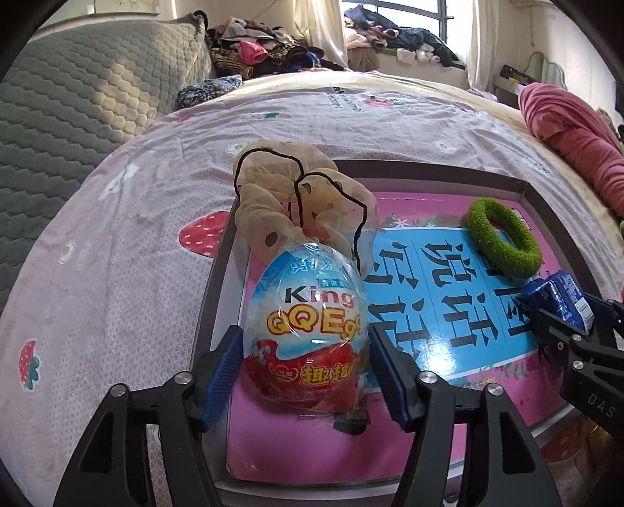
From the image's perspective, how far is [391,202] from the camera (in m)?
0.19

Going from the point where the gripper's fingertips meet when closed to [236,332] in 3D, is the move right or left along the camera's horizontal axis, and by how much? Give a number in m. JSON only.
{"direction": "left", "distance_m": 0.032}

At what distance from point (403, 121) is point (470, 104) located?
0.66 m

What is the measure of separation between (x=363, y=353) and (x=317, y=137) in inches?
10.56

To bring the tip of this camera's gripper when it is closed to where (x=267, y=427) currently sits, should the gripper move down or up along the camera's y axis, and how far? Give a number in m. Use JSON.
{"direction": "down", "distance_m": 0.044}

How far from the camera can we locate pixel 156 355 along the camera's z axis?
0.12 meters

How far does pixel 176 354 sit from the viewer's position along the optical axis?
12.6 centimetres

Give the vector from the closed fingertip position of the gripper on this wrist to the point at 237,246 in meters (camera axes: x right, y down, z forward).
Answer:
(-0.046, -0.048, 0.021)

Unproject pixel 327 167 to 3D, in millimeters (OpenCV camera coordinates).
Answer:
(13, -66, 150)

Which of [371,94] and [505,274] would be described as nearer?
[505,274]

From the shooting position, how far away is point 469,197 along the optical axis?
195mm

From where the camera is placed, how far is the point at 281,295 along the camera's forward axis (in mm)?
87

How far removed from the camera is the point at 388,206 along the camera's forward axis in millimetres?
189

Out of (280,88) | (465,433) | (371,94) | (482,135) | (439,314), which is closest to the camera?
(465,433)

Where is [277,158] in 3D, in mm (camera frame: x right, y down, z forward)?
(-20, -71, 145)

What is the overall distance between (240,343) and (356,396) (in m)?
0.06

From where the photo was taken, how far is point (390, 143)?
0.26 m

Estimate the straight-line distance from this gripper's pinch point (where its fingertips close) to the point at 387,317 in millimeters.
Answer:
46

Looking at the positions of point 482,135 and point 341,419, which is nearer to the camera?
point 341,419

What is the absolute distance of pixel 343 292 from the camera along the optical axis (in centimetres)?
9.0

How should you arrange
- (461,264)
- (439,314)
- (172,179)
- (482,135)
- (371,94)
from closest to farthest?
(439,314) < (461,264) < (172,179) < (482,135) < (371,94)

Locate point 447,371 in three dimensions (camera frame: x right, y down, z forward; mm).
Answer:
(77, 57, 108)

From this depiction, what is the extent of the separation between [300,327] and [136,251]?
0.614ft

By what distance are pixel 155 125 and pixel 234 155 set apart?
418 mm

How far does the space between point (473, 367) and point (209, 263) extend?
0.623 feet

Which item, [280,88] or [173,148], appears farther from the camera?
[280,88]

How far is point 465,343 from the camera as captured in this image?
0.380ft
